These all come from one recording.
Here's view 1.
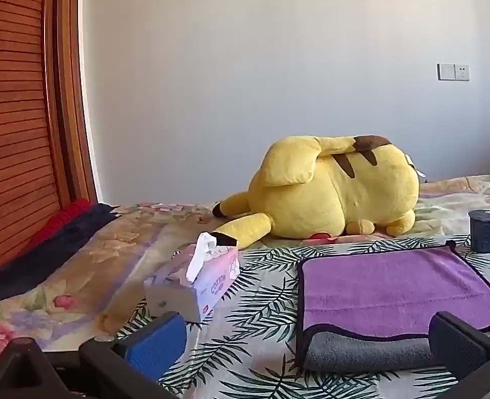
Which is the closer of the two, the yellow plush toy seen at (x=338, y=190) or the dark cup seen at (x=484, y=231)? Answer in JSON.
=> {"estimate": "dark cup"}
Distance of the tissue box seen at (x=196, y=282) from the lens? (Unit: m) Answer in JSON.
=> {"estimate_m": 0.483}
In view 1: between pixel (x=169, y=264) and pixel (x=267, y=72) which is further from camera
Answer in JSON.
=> {"estimate": "pixel (x=267, y=72)"}
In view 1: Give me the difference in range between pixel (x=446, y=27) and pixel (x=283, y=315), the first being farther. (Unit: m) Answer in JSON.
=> {"estimate_m": 1.047}
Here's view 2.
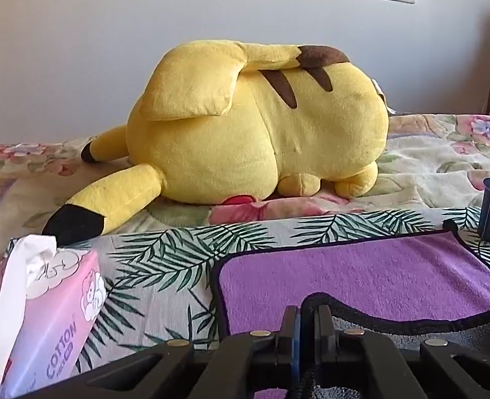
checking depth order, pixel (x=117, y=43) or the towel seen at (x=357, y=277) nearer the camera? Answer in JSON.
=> {"estimate": "towel seen at (x=357, y=277)"}
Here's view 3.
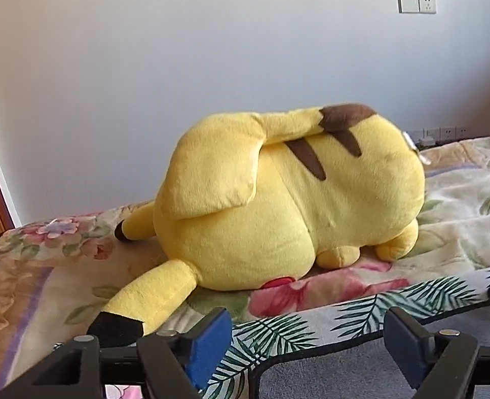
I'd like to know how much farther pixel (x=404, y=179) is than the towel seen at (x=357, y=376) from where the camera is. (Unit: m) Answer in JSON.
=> {"estimate_m": 0.169}
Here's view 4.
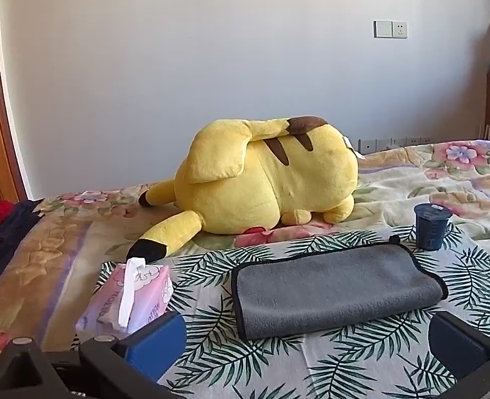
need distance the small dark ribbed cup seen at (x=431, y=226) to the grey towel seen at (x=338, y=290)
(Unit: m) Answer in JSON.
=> {"estimate_m": 0.206}
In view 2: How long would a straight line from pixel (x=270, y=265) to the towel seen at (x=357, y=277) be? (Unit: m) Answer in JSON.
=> {"estimate_m": 0.082}
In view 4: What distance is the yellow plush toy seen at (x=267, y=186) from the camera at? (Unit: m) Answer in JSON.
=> {"estimate_m": 0.740}
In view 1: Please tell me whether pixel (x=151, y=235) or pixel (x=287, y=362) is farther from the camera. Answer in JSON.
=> {"estimate": "pixel (x=151, y=235)"}
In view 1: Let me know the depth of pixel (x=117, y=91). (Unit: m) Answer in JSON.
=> {"estimate_m": 1.854}
